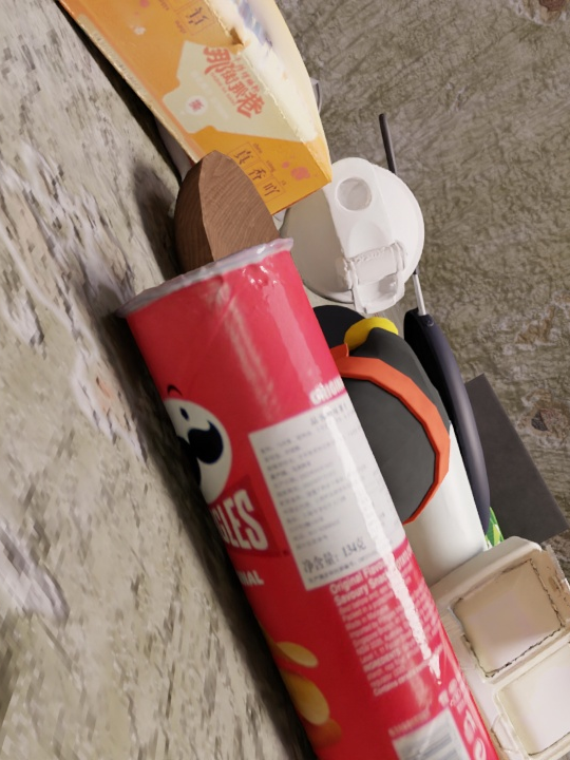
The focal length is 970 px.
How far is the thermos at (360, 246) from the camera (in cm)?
72.0
